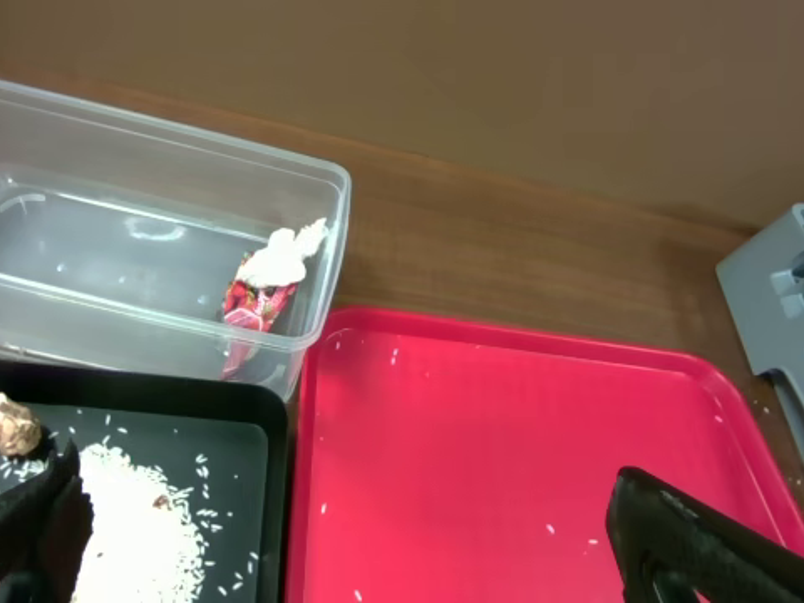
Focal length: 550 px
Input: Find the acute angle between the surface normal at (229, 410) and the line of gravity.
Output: 76 degrees
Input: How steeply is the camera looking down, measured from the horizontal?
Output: 49 degrees
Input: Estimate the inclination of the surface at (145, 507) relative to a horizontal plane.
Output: 1 degree
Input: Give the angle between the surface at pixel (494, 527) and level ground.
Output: 1 degree
